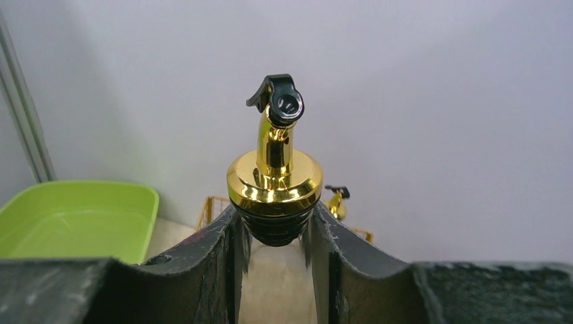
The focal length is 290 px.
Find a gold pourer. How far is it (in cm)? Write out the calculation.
Pixel: (275, 175)
Edge pixels: (227, 173), (303, 153)
Span in the image = sqrt((303 - 227)^2 + (173 - 153)^2) = 79 px
True span: about 3.0 cm
Depth = focal length * true span / span in the image = 290 * 3.0 / 79 = 11.0 cm
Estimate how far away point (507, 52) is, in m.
0.381
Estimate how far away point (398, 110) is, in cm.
45.4
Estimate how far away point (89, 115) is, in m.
0.611
